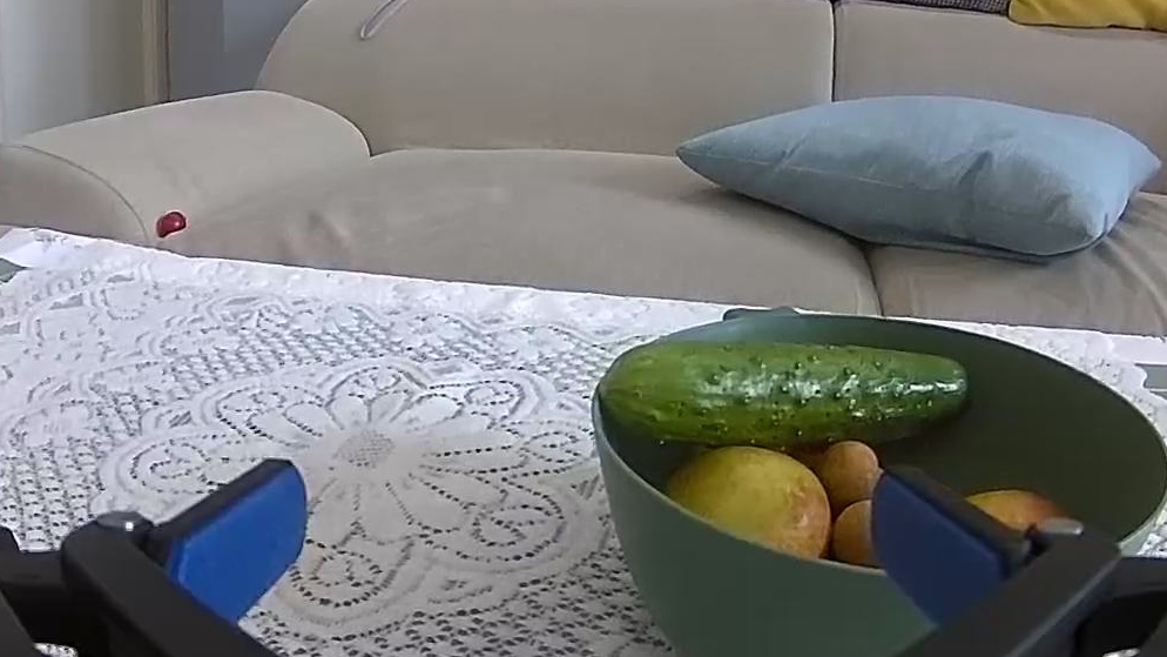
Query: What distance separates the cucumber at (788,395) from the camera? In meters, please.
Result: 0.302
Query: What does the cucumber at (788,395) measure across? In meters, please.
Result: 0.038
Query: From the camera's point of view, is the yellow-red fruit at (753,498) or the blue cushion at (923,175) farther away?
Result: blue cushion
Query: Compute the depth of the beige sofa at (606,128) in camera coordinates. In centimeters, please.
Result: 137.3
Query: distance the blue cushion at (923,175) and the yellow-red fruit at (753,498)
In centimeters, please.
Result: 59.5
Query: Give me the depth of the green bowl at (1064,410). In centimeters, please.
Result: 30.6
